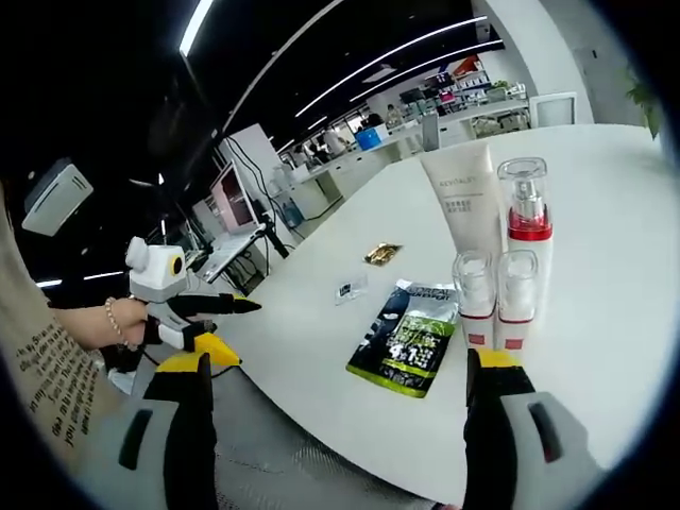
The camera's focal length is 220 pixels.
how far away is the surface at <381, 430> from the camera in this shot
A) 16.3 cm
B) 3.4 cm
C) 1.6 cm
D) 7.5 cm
A) 16.3 cm
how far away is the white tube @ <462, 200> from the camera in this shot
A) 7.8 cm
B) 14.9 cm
B) 14.9 cm
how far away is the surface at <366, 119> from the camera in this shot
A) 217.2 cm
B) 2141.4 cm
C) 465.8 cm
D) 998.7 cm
C) 465.8 cm
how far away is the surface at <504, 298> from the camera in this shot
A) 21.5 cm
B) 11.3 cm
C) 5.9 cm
B) 11.3 cm
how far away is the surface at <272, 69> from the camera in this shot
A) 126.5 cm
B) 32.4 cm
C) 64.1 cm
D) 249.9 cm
D) 249.9 cm
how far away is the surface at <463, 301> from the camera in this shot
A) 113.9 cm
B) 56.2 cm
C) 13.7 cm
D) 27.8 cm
C) 13.7 cm
